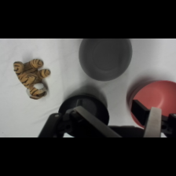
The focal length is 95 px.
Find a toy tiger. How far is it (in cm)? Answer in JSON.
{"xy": [32, 78], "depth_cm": 28.7}
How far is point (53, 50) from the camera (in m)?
0.324
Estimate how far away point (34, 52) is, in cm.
32.7
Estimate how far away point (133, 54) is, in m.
0.318
